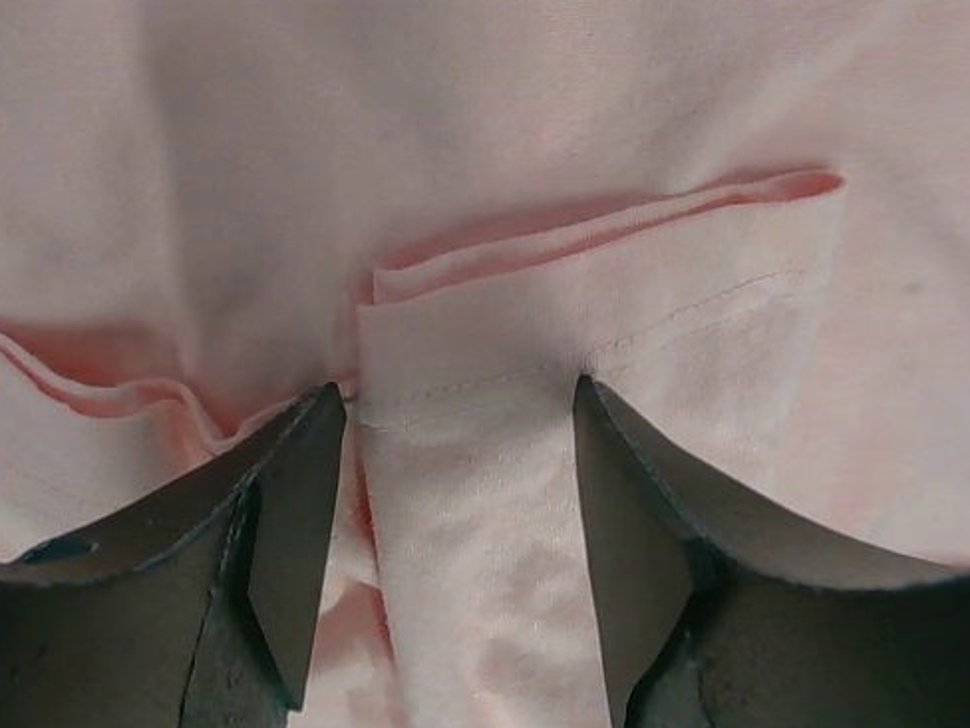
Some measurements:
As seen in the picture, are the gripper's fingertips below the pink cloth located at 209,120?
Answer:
Yes.
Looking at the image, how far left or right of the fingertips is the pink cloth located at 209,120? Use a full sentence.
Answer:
The left-right offset of the pink cloth located at 209,120 with respect to the end effector is 3.9 centimeters to the left.
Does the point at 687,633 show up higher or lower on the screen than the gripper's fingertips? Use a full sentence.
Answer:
In the picture, the point at 687,633 appears lower than the gripper's fingertips.
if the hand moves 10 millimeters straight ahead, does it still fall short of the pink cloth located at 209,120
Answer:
yes
